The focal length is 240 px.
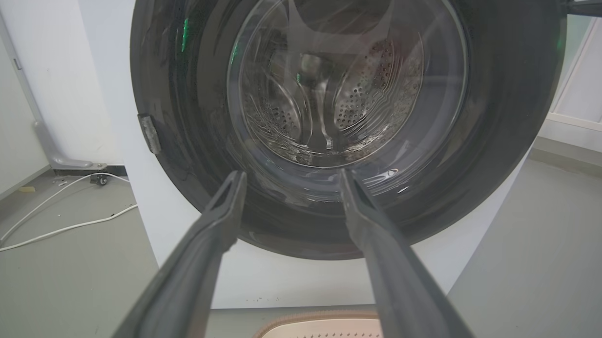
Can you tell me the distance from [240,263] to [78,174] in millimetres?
963

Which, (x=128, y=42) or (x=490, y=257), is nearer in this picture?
(x=128, y=42)

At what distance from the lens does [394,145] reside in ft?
1.281

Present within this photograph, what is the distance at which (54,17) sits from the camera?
2.210 ft

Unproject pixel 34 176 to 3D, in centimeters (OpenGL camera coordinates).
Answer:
(-99.7, -2.8, -83.9)

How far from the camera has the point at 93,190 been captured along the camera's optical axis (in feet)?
2.939

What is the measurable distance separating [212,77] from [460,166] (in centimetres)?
35.0

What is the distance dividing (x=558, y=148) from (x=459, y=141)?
170.0 cm

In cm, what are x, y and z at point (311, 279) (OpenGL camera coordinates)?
(2.1, -22.1, -48.3)

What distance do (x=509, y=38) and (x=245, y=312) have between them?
65.2 cm

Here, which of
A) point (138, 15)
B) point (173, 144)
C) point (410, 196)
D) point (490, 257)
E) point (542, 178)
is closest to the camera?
point (138, 15)

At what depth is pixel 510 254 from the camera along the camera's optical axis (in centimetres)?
72.1

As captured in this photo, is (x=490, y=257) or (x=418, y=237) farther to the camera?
(x=490, y=257)

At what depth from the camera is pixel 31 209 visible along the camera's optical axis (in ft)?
2.561

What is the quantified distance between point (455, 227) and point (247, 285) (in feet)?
1.339

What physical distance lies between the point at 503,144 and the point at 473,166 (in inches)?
1.72

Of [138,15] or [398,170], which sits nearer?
[138,15]

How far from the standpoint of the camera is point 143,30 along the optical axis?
0.223m

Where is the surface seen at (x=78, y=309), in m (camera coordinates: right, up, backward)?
(-0.507, -0.323, -0.522)

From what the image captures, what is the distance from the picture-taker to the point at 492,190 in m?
0.342

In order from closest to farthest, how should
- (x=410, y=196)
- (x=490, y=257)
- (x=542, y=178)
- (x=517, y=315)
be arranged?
(x=410, y=196) → (x=517, y=315) → (x=490, y=257) → (x=542, y=178)

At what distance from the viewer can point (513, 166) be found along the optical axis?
1.059 feet

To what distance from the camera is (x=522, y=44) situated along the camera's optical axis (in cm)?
25.3
